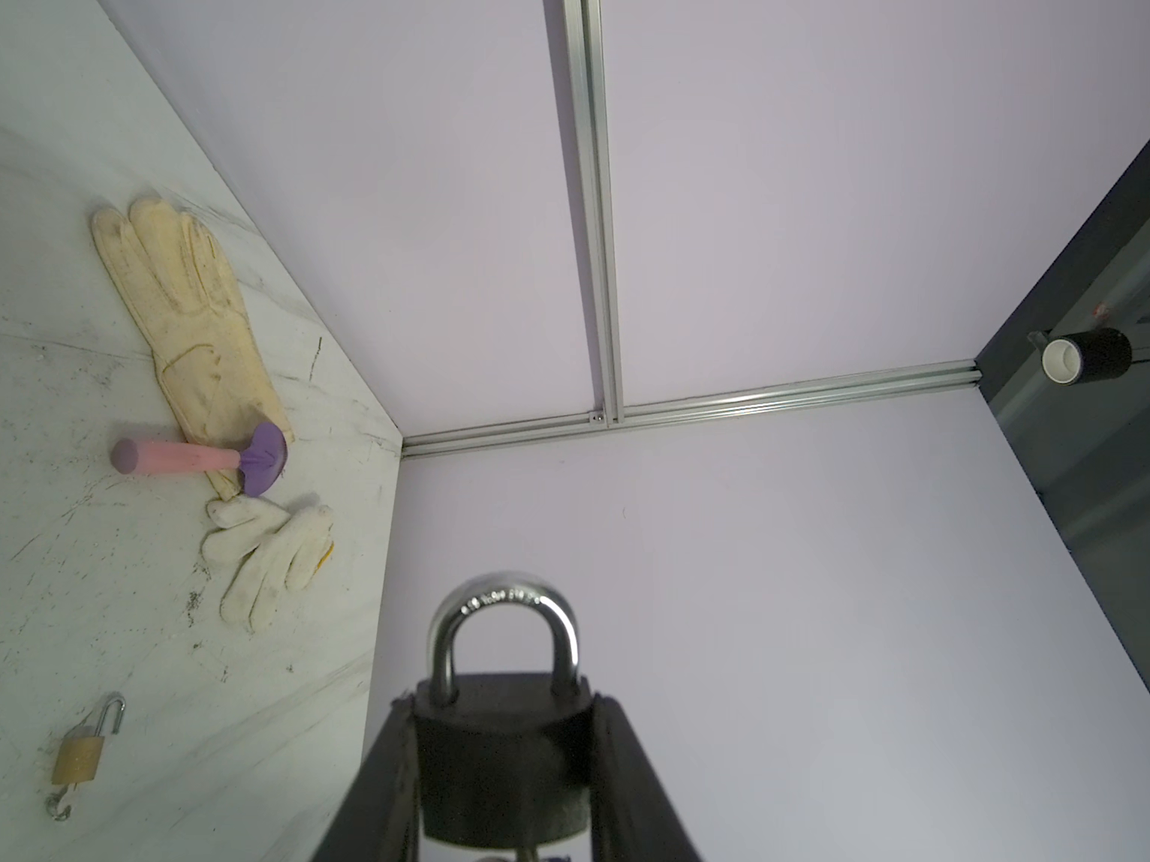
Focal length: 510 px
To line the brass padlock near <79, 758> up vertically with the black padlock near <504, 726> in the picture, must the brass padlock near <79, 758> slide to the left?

No

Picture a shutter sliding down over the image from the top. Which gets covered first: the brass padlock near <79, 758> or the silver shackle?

The silver shackle

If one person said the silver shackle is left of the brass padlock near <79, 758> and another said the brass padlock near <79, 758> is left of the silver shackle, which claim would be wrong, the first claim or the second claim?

The first claim

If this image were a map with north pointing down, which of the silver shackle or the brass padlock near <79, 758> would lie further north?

The brass padlock

